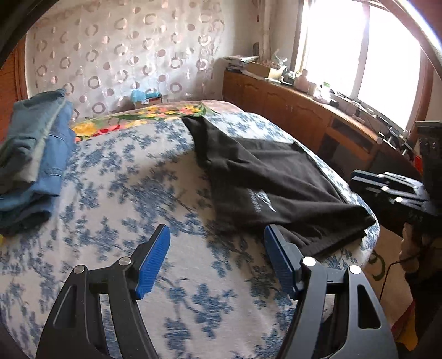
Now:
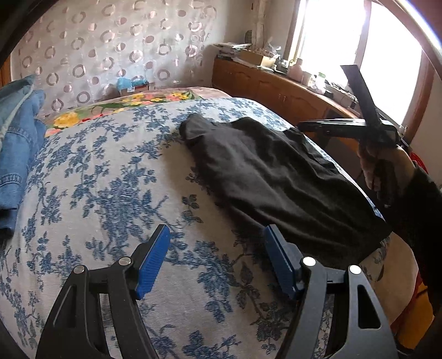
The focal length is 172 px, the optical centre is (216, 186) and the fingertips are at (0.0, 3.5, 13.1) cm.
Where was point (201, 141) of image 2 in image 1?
[213, 151]
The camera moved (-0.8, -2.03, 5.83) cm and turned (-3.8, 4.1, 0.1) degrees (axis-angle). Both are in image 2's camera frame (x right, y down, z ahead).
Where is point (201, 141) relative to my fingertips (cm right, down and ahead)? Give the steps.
In image 1: (213, 151)
Lens distortion: small
With the camera's turn undone = (213, 151) rotated by (3.8, -4.1, -0.1) degrees = (200, 139)
Shift in y = 139 - 141 = -2 px, too small to triangulate
Depth ≈ 19.7 cm
Right of the camera ≈ -1.8 cm
Down from the camera ≈ -5.3 cm
Offset = (right, down, depth) - fingertips = (-1.8, -5.3, 19.7) - (0.0, 3.5, 13.1) = (-1.8, -8.8, 6.6) cm
Between the fingers? no
